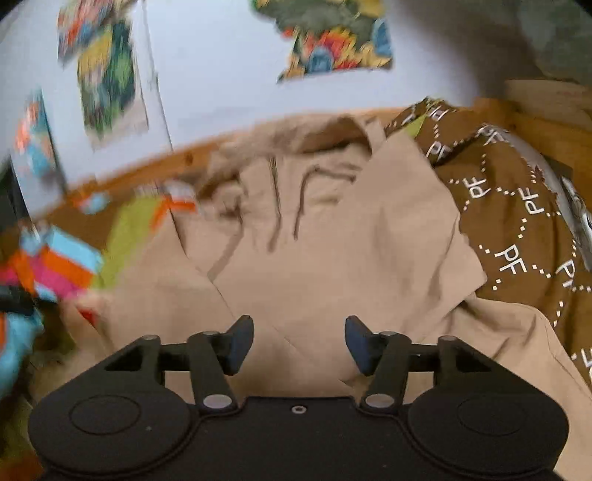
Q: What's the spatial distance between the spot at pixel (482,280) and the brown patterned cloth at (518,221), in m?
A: The 3D distance between the spot at pixel (482,280) and the brown patterned cloth at (518,221) comes to 0.092 meters.
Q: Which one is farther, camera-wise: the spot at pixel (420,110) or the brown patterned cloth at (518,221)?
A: Measured from the camera, the farther of the spot at pixel (420,110) and the brown patterned cloth at (518,221) is the spot at pixel (420,110).
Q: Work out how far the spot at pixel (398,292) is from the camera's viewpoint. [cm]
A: The camera is separated from the spot at pixel (398,292) by 26.1 centimeters.
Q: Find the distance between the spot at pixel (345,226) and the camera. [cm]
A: The spot at pixel (345,226) lies at roughly 31.7 centimeters from the camera.
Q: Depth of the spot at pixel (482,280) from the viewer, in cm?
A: The depth of the spot at pixel (482,280) is 20.0 centimeters.
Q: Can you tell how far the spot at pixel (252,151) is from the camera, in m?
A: The spot at pixel (252,151) sits 0.431 meters from the camera.
